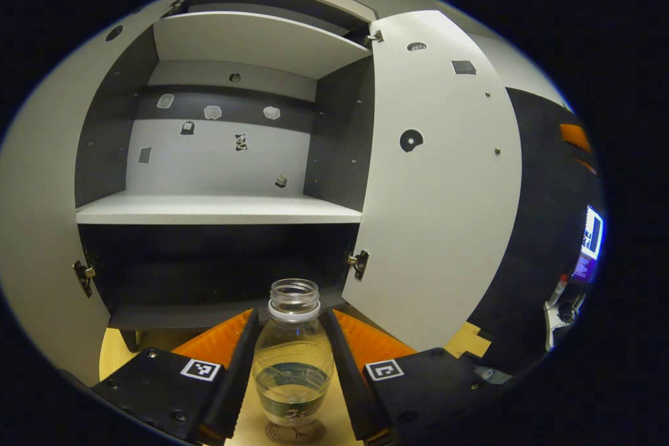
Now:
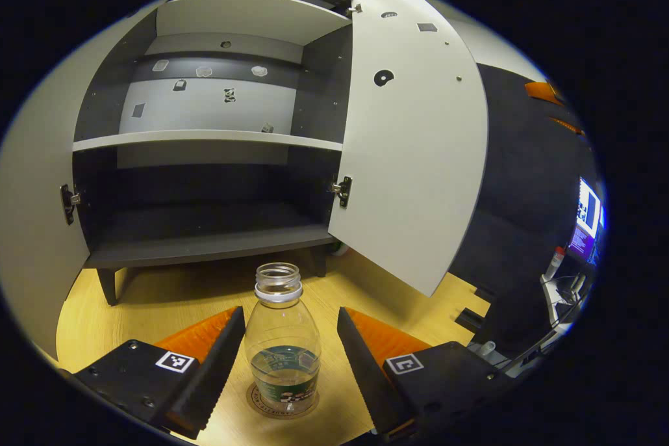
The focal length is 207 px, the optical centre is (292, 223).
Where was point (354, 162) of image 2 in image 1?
[373, 237]
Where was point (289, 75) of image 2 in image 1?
[303, 117]
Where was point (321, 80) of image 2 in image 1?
[338, 125]
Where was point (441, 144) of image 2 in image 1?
[465, 232]
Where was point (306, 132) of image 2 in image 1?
[322, 190]
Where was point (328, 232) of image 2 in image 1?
[342, 297]
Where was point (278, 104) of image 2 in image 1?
[292, 153]
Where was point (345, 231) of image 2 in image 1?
[359, 301]
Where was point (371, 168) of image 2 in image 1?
[392, 243]
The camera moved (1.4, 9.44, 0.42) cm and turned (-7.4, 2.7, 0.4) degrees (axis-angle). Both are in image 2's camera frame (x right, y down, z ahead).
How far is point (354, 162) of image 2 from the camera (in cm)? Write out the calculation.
Match in image 1: (373, 237)
Lens distortion: too large to triangulate
Depth ≈ 31.8 cm
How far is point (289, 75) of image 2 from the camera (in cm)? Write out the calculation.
Match in image 1: (303, 117)
Lens distortion: too large to triangulate
Depth ≈ 46.9 cm
